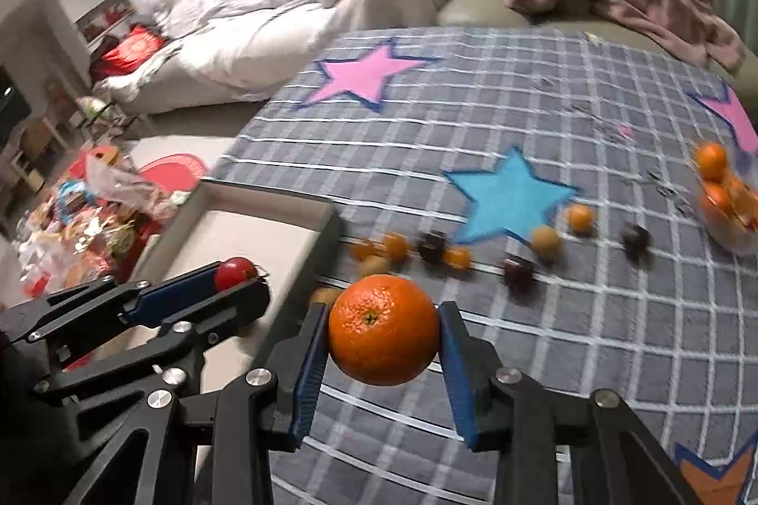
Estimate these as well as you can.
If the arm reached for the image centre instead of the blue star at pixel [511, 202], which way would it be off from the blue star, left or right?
Left.
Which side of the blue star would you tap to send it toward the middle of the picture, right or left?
Right.
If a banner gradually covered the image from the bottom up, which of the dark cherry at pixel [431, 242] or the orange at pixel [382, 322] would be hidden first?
The orange.
